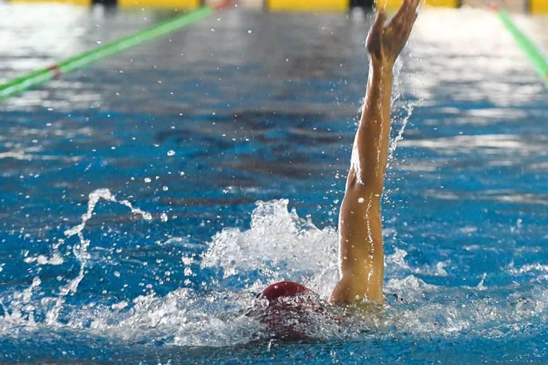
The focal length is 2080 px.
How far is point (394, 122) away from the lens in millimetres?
10629

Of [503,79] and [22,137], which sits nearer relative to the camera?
[22,137]

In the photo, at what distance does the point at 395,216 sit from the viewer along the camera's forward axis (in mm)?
7567

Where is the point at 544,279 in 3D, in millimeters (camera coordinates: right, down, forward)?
(804, 287, 6196)

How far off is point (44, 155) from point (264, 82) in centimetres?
437

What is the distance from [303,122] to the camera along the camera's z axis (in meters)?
10.8

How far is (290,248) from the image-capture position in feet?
21.8

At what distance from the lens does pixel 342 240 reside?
5295mm

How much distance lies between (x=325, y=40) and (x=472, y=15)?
8588 mm

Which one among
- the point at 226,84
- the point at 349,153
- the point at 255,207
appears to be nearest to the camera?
the point at 255,207

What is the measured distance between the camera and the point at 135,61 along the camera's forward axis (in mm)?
15802

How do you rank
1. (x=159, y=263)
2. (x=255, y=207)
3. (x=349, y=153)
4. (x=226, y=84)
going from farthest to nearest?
(x=226, y=84) > (x=349, y=153) > (x=255, y=207) > (x=159, y=263)

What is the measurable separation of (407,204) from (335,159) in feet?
4.11

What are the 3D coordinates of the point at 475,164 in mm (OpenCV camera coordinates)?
(884, -78, 9134)

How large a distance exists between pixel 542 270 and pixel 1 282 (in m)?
1.65

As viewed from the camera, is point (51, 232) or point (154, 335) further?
point (51, 232)

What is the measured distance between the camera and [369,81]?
17.8ft

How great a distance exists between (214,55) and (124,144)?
692 centimetres

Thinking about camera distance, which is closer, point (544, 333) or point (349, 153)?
point (544, 333)

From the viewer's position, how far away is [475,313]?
5.40m

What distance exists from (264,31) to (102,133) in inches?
433

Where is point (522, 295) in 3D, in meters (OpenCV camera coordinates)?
(0.70, 0.32, 5.84)

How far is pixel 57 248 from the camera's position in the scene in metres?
6.66
